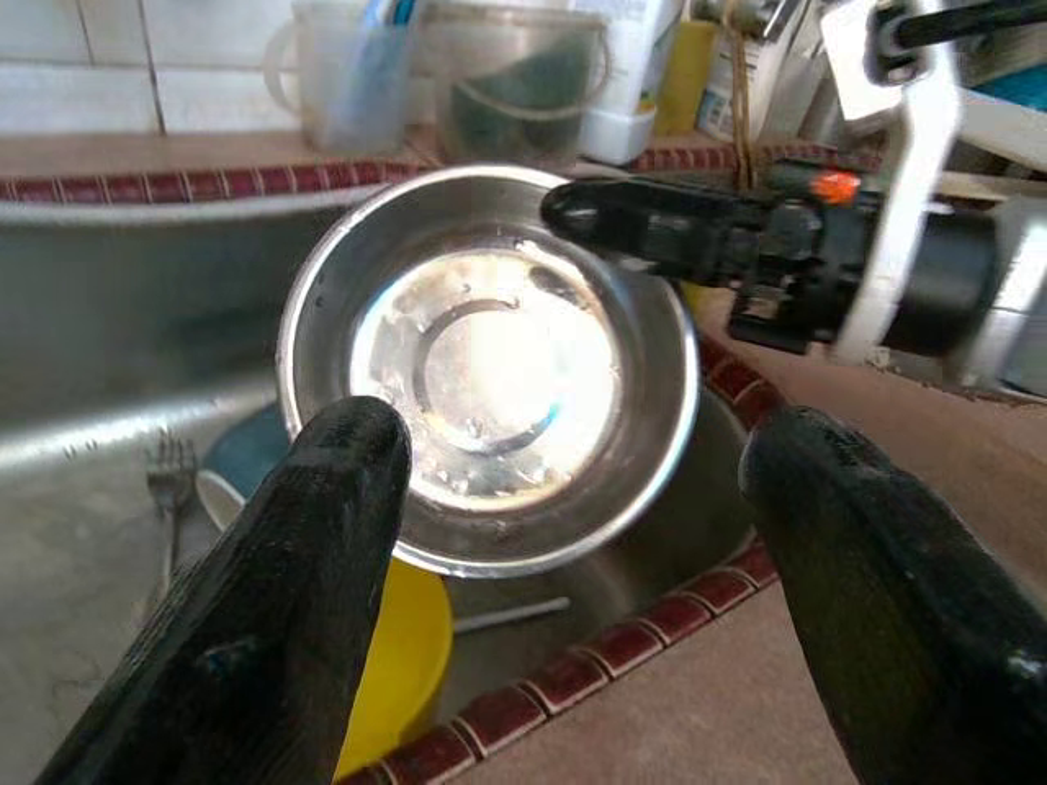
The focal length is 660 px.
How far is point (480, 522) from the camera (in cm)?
23.9
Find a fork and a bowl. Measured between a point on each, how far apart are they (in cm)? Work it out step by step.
Fork: pixel (172, 462), depth ≈ 39.0 cm
Bowl: pixel (535, 363), depth ≈ 25.6 cm
Difference across the image ≈ 22.1 cm
Depth difference = 39.0 - 25.6 = 13.4 cm
Total distance = sqrt(difference across the image^2 + depth difference^2) = sqrt(22.1^2 + 13.4^2) = 25.8 cm
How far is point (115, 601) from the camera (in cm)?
32.9
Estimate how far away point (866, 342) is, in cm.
19.9
